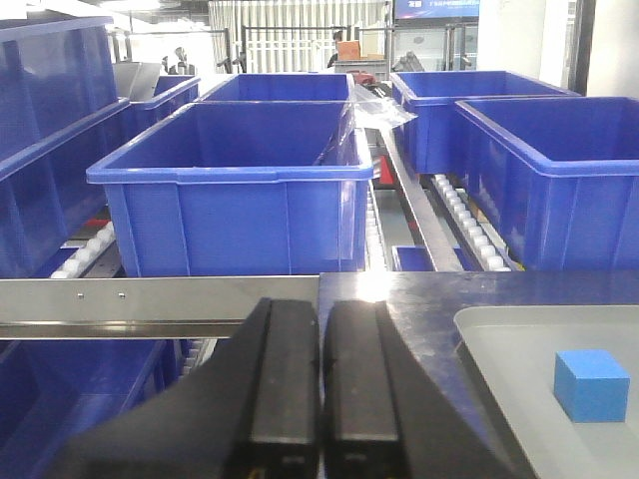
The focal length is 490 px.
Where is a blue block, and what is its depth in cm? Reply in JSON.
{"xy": [591, 385], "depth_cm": 32.9}
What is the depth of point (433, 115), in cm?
101.6
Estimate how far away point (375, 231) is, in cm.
82.7
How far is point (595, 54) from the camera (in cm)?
124.2
